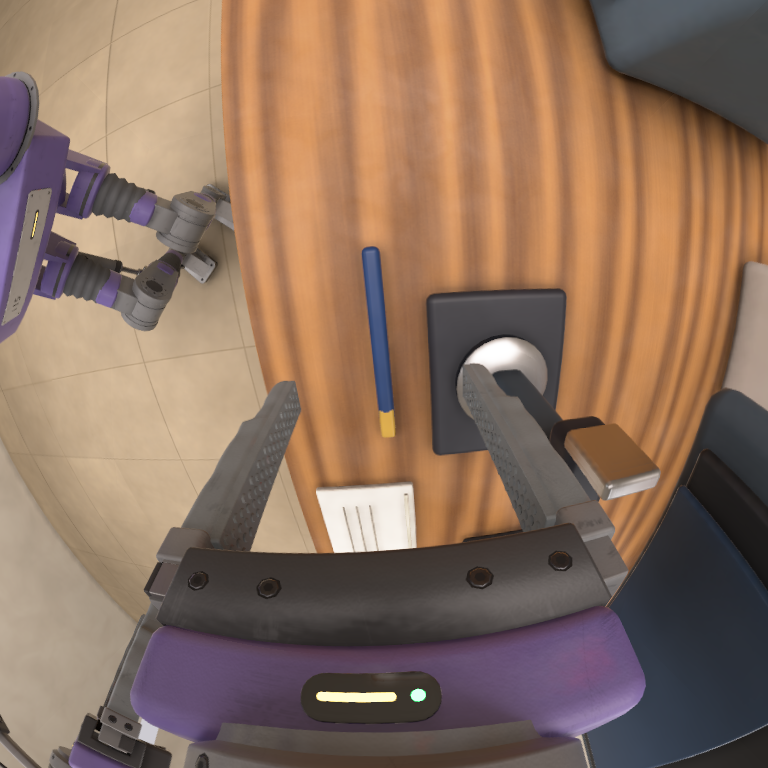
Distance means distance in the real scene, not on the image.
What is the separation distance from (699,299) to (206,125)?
1.257 metres

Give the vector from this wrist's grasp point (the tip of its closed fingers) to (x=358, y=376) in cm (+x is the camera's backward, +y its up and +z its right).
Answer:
(-12.6, 0.8, -2.0)

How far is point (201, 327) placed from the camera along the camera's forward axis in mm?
1059

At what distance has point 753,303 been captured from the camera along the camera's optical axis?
0.226 m

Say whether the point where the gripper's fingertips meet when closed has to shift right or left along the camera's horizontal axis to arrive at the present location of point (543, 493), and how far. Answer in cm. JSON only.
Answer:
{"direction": "right", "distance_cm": 4.3}

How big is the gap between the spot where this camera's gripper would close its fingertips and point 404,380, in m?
0.130

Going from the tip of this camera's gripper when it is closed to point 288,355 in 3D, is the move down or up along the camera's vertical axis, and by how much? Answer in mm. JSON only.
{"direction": "up", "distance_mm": 26}

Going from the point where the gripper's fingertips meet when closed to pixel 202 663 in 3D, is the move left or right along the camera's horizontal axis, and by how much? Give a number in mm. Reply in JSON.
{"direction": "left", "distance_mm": 26}

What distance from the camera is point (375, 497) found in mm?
342

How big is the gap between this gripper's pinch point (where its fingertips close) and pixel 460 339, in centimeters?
12.2

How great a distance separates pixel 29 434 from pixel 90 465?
0.572 m

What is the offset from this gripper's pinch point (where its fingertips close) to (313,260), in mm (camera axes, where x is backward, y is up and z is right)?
(-85, 97, -52)

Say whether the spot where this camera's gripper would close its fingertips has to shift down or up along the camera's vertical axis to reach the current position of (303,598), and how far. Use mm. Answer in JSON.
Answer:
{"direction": "down", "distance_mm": 35}

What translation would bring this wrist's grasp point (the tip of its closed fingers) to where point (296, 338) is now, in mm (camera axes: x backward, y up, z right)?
(-111, 39, -70)

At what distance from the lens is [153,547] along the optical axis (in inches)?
62.72

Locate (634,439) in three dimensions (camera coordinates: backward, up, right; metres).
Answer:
(-0.329, -0.065, 0.292)

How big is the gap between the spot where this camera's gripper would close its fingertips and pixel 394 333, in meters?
0.119

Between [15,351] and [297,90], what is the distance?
2034 mm

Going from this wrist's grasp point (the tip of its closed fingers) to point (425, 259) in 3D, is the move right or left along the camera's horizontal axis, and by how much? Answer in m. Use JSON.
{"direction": "right", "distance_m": 0.034}

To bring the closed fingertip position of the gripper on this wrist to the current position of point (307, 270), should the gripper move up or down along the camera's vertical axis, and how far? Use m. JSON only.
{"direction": "up", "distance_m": 0.090}
